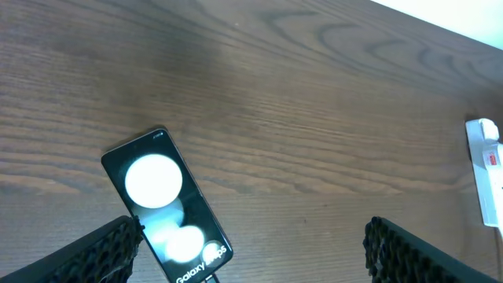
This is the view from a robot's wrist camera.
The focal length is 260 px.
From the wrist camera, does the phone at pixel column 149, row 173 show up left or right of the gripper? left
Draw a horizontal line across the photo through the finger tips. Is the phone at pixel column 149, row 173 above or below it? above
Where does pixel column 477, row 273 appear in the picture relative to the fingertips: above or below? below
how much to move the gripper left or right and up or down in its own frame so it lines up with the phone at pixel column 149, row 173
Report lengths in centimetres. left by 10.7 cm; down by 7.3 cm
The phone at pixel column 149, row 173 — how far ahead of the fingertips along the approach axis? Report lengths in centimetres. approximately 15.1 cm
